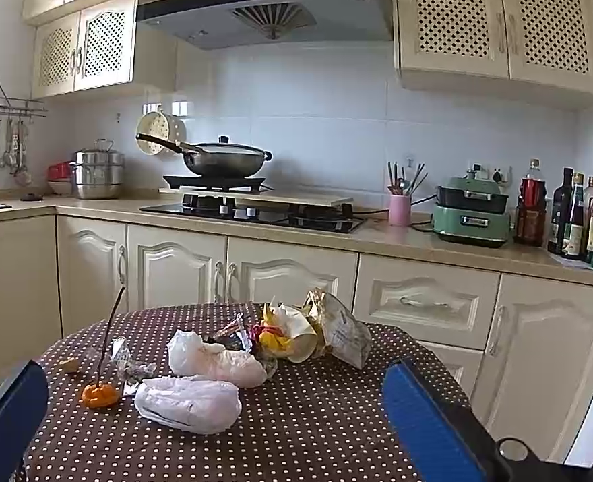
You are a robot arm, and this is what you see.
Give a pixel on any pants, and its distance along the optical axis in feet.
I'd need a view that shows the pants, and this one doesn't.
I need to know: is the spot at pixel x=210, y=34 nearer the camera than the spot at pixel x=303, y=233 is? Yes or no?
No.
